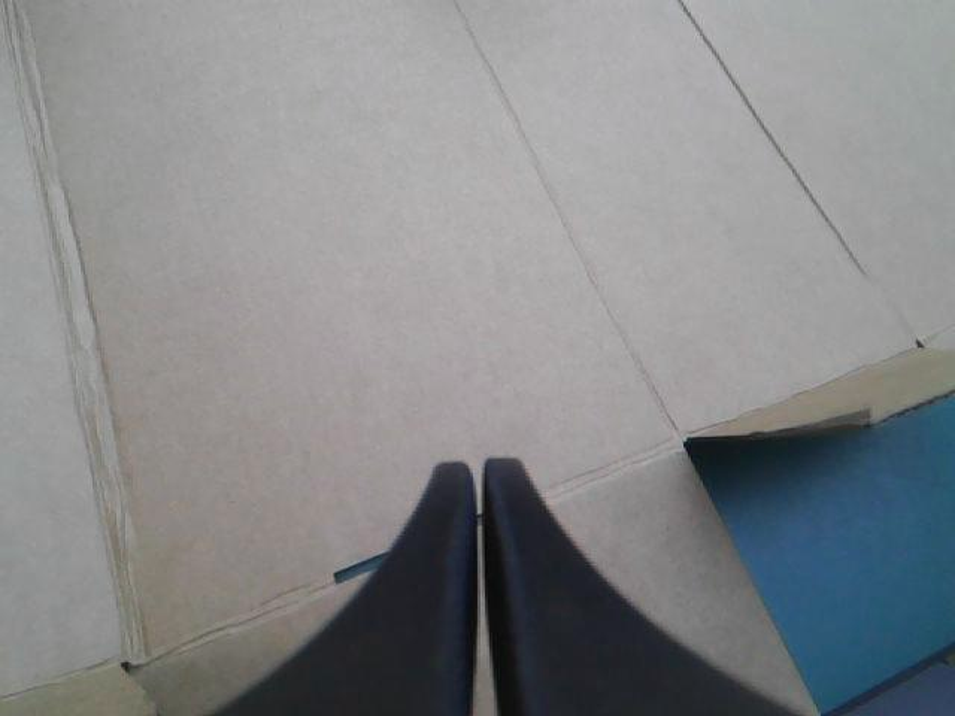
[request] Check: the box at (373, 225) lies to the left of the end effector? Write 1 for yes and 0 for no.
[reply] 1
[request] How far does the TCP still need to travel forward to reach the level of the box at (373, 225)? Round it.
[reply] Around 7 inches.
